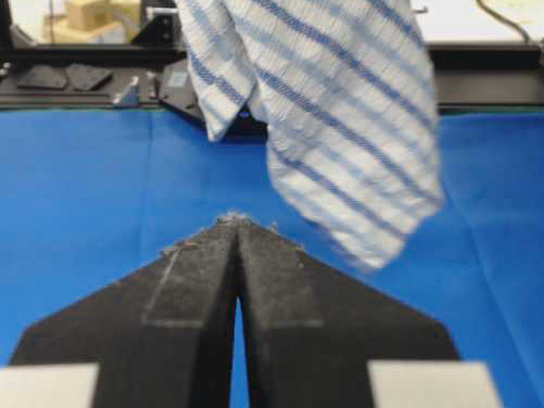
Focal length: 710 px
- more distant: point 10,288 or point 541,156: Point 541,156.
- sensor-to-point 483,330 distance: 52 cm.
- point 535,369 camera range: 49 cm.
